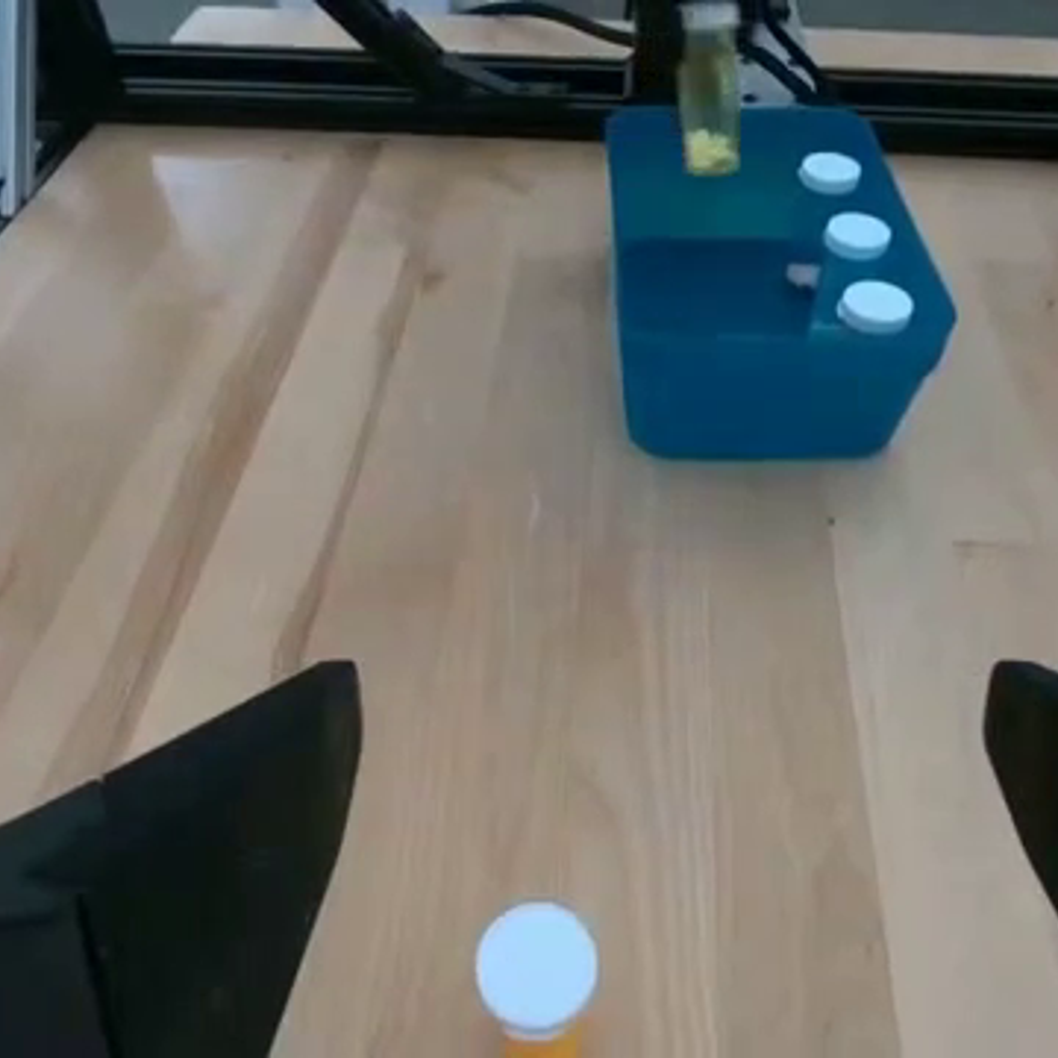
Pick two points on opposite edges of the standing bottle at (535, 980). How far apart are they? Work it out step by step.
Real span ≈ 2.5 cm
Edges: (477, 980), (598, 980)
Span in pixels = 598 − 477 = 121 px
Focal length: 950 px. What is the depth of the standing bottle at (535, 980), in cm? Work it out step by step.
Distance from the camera = focal length × real span / span in pixels = 950 × 2.5 / 121 = 19.6 cm
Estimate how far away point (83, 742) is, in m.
0.302
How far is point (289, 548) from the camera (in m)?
0.356
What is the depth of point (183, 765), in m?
0.077
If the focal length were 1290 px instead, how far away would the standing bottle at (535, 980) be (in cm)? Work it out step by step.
Distance from the camera = focal length × real span / span in pixels = 1290 × 2.5 / 121 = 26.7 cm
